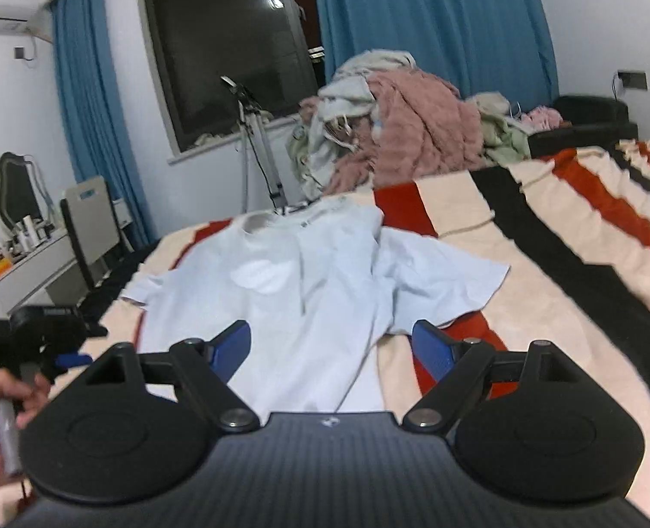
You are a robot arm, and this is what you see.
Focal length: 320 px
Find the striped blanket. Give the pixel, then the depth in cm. 542,258, 35.1 cm
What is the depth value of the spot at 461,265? roughly 37.6 cm
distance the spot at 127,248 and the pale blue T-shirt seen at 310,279 roughly 152.1 cm
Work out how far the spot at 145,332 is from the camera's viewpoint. roughly 38.5 cm
